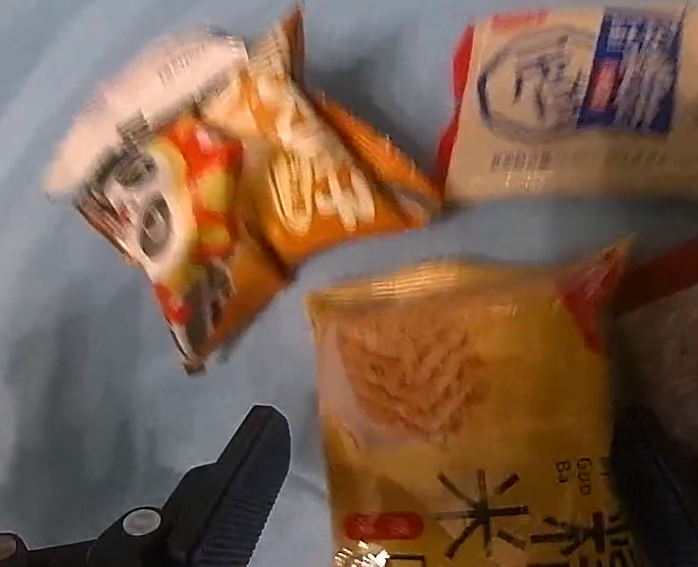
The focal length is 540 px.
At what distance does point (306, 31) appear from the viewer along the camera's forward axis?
19.9 cm

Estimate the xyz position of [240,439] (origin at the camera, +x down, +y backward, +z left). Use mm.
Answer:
(30, -101, 22)

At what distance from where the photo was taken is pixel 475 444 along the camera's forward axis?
9.5 cm

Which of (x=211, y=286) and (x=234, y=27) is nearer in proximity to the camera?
(x=211, y=286)

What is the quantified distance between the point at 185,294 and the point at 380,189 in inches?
2.24

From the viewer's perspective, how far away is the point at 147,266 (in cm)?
13.3

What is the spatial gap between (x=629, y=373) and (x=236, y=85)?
116 mm

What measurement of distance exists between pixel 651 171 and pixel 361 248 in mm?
81

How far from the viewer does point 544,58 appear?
135mm

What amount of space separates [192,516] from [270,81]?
0.325ft

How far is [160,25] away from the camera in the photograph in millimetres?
257

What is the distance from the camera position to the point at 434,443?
9.8 centimetres

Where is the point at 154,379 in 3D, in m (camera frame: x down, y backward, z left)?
(0.032, -0.174, 0.067)

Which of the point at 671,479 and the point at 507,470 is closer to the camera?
the point at 671,479

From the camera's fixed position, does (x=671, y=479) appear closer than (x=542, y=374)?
Yes

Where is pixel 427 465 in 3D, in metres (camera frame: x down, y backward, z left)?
(0.035, -0.098, -0.014)

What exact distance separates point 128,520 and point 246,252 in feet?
0.26

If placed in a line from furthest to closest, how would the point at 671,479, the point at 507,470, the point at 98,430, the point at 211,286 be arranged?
the point at 98,430
the point at 211,286
the point at 507,470
the point at 671,479

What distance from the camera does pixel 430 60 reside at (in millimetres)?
167

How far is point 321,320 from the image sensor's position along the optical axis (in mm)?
121

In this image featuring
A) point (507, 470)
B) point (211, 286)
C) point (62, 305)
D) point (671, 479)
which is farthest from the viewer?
point (62, 305)

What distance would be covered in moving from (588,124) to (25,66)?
15.99 inches

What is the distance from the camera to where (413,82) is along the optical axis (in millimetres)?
166
